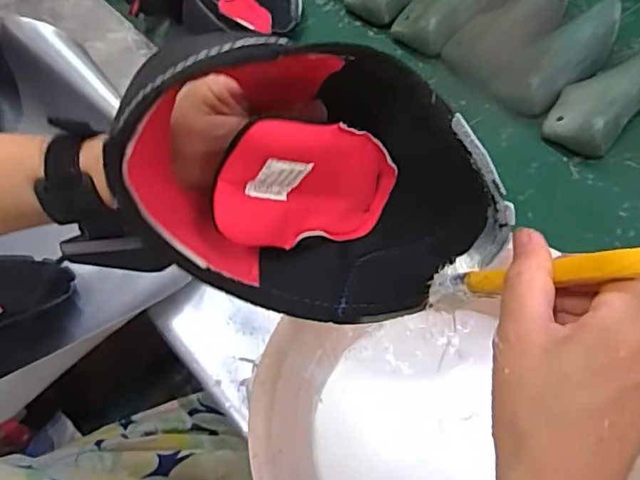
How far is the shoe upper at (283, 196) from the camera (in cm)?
32.1
